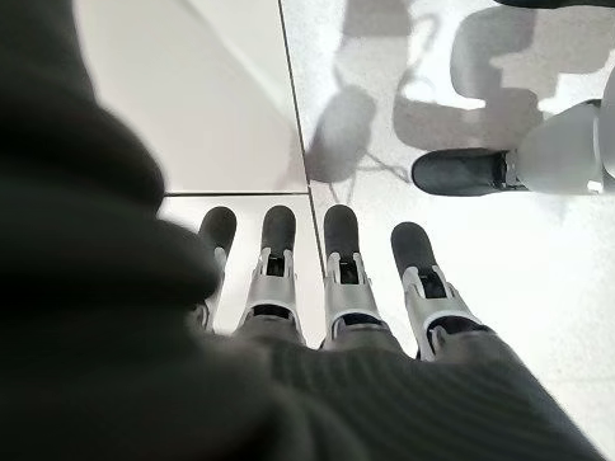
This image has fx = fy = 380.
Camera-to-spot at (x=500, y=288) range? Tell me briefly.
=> Looks like 55.4cm.
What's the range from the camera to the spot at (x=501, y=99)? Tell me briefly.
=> It's 54.7cm away.
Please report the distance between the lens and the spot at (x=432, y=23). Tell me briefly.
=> That's 56.4cm.
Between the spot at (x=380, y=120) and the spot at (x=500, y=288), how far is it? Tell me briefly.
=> Roughly 29.4cm.
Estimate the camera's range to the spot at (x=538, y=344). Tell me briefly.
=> I'd estimate 54.5cm.
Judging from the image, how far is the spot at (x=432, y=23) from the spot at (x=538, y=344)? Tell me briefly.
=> Estimated: 47.5cm.
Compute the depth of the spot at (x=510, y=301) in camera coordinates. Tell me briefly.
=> 55.2cm, roughly.
